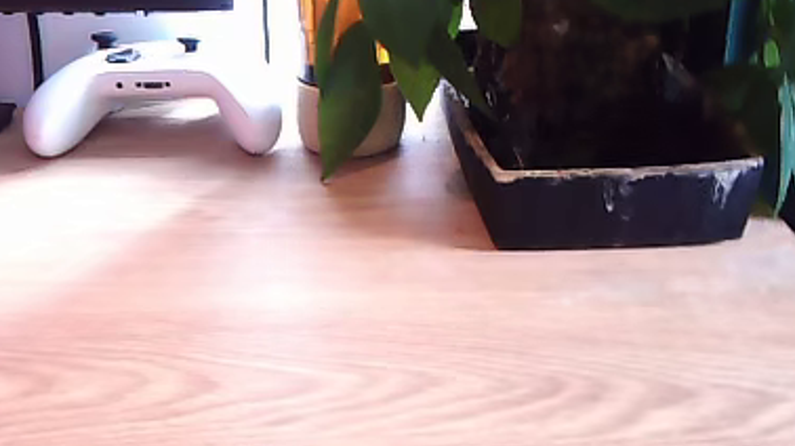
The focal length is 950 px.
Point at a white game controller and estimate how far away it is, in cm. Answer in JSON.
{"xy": [108, 80], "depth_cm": 58.8}
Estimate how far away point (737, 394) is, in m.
0.352
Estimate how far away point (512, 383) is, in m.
0.364
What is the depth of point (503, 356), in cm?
37.9
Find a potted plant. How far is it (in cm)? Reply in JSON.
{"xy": [587, 137], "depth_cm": 49.3}
